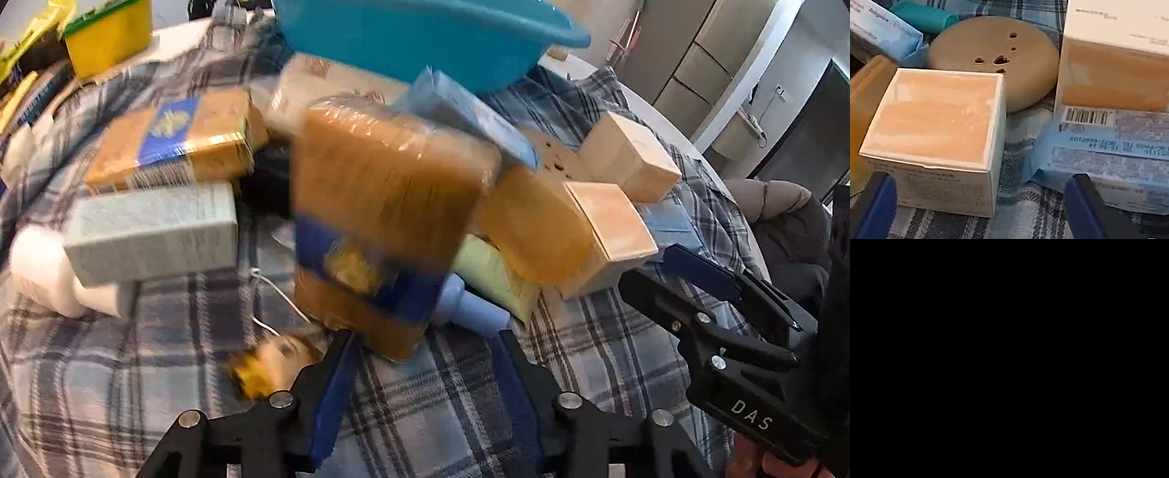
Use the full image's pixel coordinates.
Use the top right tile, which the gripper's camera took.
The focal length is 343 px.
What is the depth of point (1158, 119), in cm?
13.9
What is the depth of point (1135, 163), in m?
0.13
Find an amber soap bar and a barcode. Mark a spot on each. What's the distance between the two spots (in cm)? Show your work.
Amber soap bar: at (850, 120), depth ≈ 14.3 cm
Barcode: at (1086, 116), depth ≈ 15.0 cm
Offset across the image ≈ 10.5 cm
Depth offset = 15.0 − 14.3 = 0.7 cm
Distance = √(offset across the image² + depth offset²) = √(10.5² + 0.7²) = 10.5 cm
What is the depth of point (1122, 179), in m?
0.12
